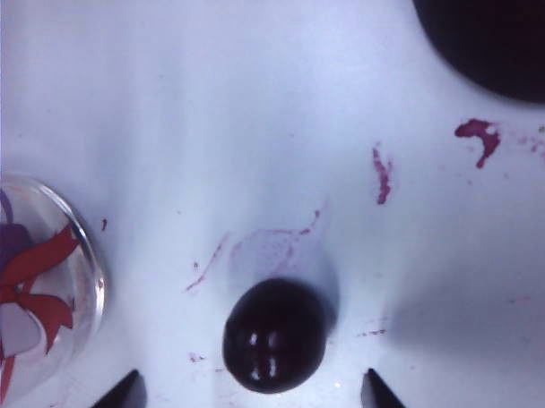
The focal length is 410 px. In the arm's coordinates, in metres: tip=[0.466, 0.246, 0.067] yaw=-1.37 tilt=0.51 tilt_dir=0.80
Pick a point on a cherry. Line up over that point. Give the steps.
Cherry: at (275, 335)
Spot straight below the gripper: (265, 357)
Error right in the picture ≈ 0.002 m
Error up in the picture ≈ 0.005 m
Picture right, in the arm's axes = (cos(yaw), sin(yaw)) = (cos(-1.37), sin(-1.37)) = (0.199, -0.980)
Picture up, in the arm's axes = (-sin(yaw), cos(yaw)) = (0.980, 0.199)
Move = error right × picture right + error up × picture up = 0.002 × (0.199, -0.980) + 0.005 × (0.980, 0.199) = (0.005, -0.001) m
Target = tip + move = (0.466, 0.246) + (0.005, -0.001) = (0.471, 0.245) m
Length of the move = √(0.005² + (-0.001)²) = 0.005 m
Lined up before the move (within 0.02 m)? 0.005 < 0.02, so yes
